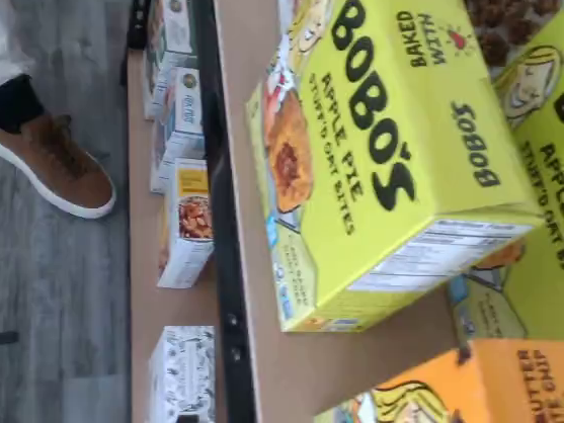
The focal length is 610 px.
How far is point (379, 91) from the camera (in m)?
0.248
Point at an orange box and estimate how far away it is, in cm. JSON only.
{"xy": [497, 379], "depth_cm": 18.6}
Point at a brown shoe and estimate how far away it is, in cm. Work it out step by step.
Position in the image: (63, 172)
Endpoints: (28, 177), (68, 132)
Apparent size = sqrt((68 - 28)^2 + (177 - 132)^2) = 60 px
Actual size: about 10.7 cm
Distance = focal length * actual size / apparent size = 610 * 10.7 / 60 = 108.8 cm
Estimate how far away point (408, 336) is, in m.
0.353
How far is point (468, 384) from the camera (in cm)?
19.0
